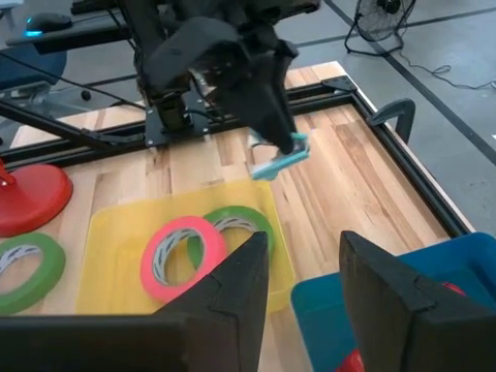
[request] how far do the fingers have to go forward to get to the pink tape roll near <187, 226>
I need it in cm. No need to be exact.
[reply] ~31 centimetres
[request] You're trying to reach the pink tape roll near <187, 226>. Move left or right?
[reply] left
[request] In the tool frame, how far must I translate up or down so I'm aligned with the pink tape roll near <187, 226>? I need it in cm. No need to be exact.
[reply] down by 15 centimetres
